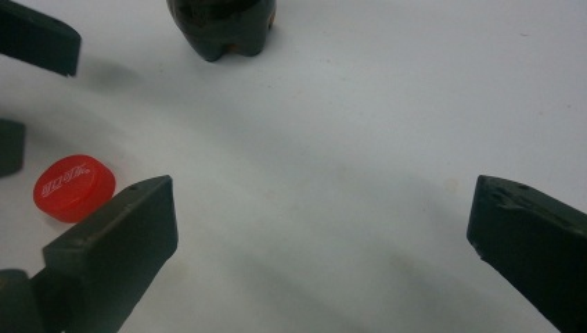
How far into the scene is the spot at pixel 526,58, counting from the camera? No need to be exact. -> 17 cm.
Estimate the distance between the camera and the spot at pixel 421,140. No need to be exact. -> 14 cm.
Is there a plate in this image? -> No.
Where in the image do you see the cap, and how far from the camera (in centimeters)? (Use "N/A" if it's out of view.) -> 72,185, 13 cm
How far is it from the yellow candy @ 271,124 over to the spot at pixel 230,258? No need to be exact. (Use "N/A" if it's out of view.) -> N/A
